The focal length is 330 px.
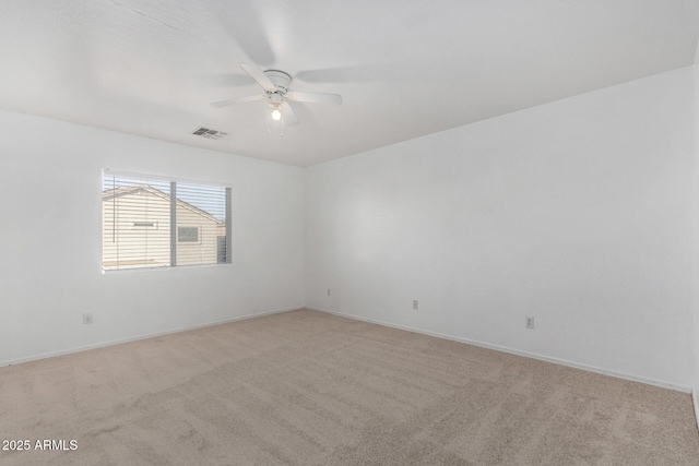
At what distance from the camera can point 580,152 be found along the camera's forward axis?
322cm

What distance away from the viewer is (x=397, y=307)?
4.76 m

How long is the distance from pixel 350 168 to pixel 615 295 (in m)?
3.78

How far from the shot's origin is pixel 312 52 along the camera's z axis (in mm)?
2404

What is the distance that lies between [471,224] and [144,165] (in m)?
4.21

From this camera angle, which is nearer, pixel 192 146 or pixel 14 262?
pixel 14 262

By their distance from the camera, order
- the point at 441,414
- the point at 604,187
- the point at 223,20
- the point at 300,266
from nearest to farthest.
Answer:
the point at 223,20
the point at 441,414
the point at 604,187
the point at 300,266

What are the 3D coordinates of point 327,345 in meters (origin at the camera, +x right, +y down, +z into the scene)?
(-0.27, 1.34, 3.97)

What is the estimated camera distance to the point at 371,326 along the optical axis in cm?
482

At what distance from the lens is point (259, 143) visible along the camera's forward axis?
4.68 meters

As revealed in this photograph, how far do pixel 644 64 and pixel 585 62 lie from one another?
525 mm

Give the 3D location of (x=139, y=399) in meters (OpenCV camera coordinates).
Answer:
(-1.67, 1.33, 2.65)

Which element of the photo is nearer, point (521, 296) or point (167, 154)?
point (521, 296)

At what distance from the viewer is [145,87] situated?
2.91m

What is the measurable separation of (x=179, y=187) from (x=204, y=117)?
1.50 meters

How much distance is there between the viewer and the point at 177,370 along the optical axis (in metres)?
3.25

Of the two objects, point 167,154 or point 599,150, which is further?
point 167,154

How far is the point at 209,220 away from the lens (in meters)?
5.07

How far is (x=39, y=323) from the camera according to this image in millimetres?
3607

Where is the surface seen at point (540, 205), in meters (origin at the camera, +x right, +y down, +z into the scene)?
(1.99, -0.28, 3.47)

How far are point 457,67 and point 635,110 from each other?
172cm

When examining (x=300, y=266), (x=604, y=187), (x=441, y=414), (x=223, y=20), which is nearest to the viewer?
(x=223, y=20)

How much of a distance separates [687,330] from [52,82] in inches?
222
